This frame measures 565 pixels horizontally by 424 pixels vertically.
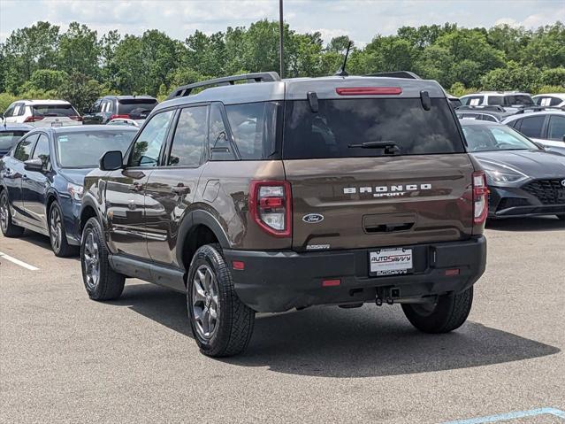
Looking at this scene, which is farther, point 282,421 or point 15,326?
point 15,326

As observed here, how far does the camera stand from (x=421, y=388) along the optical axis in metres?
6.06

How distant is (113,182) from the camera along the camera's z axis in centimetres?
888

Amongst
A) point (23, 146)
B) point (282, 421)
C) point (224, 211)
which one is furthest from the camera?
point (23, 146)

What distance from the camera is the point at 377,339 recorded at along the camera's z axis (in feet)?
24.8

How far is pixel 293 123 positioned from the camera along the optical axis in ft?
21.7

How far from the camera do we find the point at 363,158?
671 cm

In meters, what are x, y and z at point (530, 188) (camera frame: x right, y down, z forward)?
(3.50, -0.34, 14.07)

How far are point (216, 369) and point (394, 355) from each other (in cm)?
128

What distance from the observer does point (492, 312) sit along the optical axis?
334 inches

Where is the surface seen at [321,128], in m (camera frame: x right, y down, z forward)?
(0.26, -0.56, 6.71)

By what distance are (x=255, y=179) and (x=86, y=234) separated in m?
3.58

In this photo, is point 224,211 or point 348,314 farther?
point 348,314

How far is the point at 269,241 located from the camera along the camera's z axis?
644 centimetres

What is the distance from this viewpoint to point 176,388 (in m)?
6.18

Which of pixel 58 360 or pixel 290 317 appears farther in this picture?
pixel 290 317

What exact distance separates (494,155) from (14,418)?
34.8 feet

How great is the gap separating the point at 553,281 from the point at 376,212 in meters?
3.91

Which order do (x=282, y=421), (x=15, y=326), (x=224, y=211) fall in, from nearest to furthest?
(x=282, y=421) < (x=224, y=211) < (x=15, y=326)

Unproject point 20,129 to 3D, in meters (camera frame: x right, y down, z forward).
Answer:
(-5.20, -1.63, 19.75)

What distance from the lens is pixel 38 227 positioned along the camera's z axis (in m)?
13.4

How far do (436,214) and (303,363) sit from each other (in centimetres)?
136

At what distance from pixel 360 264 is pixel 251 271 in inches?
28.4
